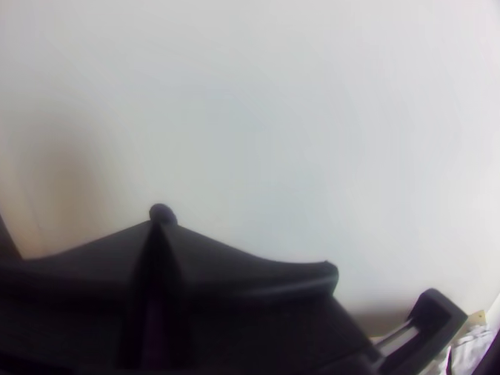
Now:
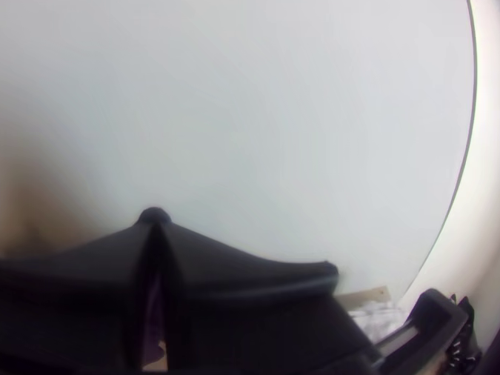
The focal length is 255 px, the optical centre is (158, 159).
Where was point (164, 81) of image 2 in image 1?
[330, 99]
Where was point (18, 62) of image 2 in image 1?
[135, 68]
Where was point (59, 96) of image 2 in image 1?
[195, 111]
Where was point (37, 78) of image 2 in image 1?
[163, 88]
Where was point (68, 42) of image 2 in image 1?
[207, 45]
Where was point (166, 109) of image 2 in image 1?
[330, 131]
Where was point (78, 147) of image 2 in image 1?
[216, 172]
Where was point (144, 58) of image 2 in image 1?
[306, 70]
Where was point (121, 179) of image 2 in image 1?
[267, 211]
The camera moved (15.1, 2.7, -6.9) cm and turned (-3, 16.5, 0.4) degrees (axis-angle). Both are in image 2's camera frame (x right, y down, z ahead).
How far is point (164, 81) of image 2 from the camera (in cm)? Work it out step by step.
Same point in image 1: (330, 99)
Lens distortion: too large to triangulate
Estimated depth ≈ 44.2 cm
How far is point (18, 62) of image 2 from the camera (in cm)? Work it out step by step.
Same point in image 1: (135, 68)
Lens distortion: too large to triangulate
Estimated depth ≈ 50.6 cm
